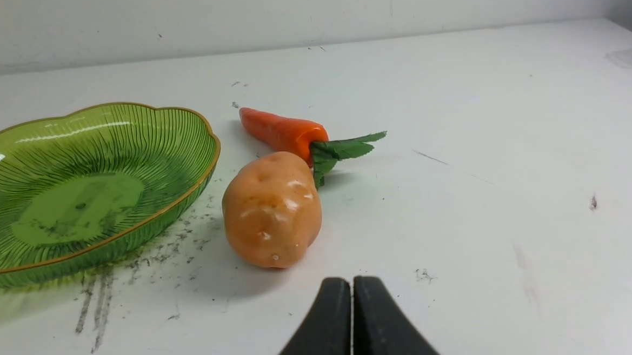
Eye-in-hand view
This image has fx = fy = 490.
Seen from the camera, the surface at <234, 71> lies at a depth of 27.0in.
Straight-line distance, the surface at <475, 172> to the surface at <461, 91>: 6.9in.
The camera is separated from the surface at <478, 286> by 12.4in.
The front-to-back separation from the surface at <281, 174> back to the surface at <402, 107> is 8.4in.
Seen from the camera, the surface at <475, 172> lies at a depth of 16.8in.
